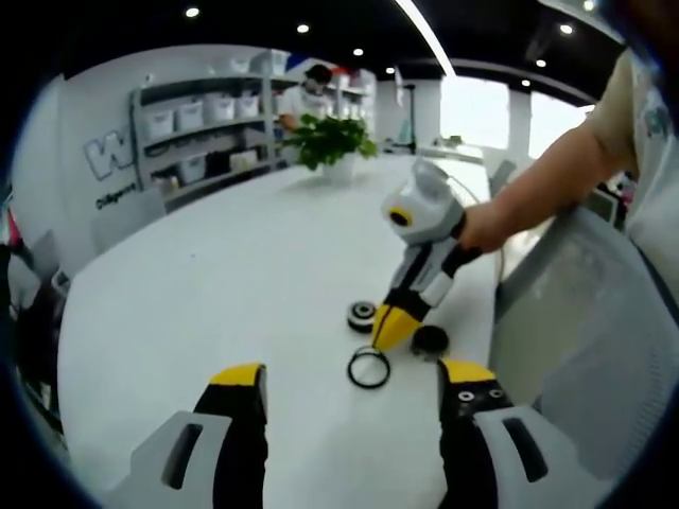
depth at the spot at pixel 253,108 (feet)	6
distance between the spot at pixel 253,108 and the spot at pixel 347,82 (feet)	7
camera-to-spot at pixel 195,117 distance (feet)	4
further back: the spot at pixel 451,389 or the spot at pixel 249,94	spot at pixel 249,94
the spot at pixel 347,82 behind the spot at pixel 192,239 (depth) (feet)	8
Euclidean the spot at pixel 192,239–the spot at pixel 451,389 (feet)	2
